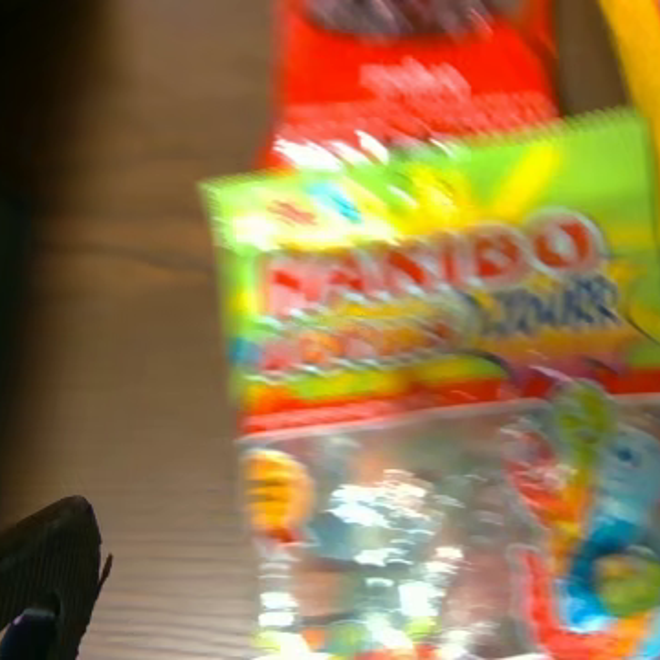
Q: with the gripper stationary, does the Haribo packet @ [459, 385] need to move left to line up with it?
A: yep
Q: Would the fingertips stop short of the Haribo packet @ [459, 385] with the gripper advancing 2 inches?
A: yep
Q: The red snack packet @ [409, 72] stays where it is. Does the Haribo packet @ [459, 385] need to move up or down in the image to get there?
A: up
